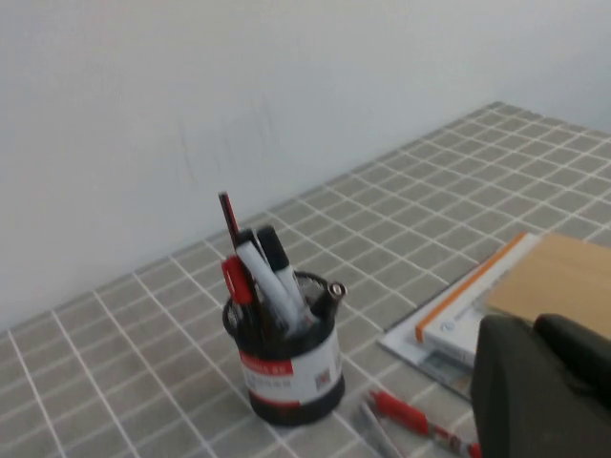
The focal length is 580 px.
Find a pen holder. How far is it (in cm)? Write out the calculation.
Position in the image: (296, 385)
Opposite edges: (241, 365), (339, 351)
Size in the image = sqrt((339 - 241)^2 + (365 - 351)^2) = 99 px
True size: about 7.9 cm
Distance from the camera = focal length * true size / size in the image = 580 * 7.9 / 99 = 46.3 cm
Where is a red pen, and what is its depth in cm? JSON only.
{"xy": [404, 414], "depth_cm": 45.5}
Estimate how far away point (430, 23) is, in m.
0.828
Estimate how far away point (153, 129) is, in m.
0.654
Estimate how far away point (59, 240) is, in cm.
64.3
